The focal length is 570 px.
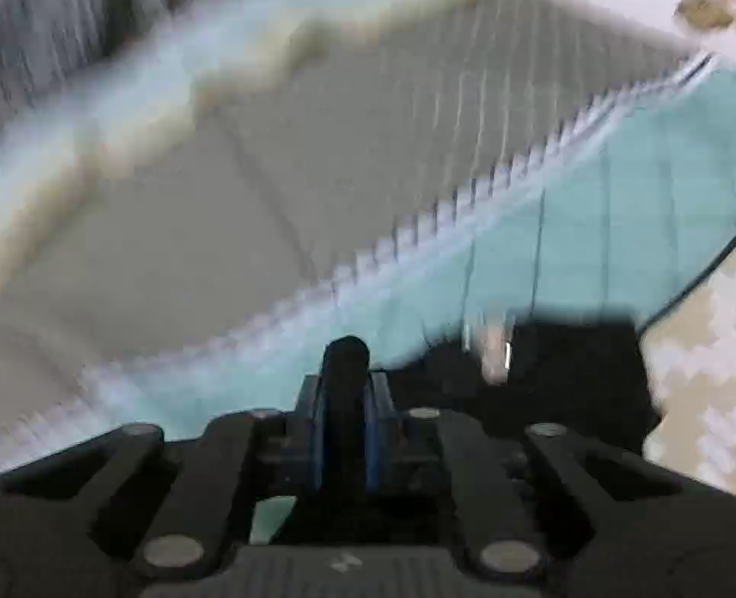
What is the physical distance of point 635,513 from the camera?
0.063 meters

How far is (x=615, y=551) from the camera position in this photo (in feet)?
0.185

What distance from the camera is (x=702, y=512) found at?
2.40 inches

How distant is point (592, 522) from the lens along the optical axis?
63 millimetres

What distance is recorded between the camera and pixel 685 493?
2.63 inches

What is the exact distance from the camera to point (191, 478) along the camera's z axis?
73 millimetres

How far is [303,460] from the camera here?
88 millimetres

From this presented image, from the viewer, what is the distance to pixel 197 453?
0.266 ft
